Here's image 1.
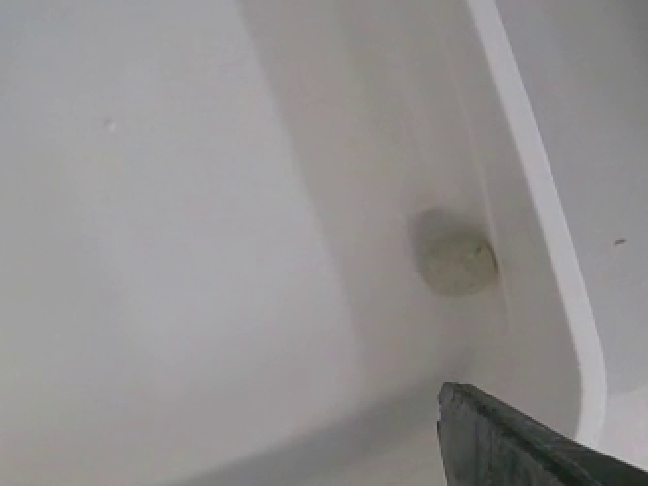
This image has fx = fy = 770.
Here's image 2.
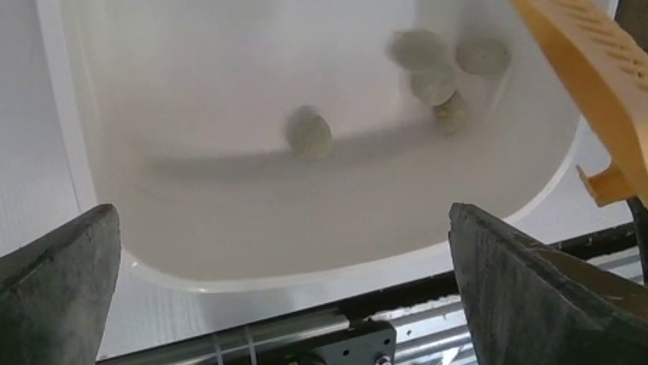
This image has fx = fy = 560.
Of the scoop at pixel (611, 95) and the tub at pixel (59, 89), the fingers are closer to the scoop.
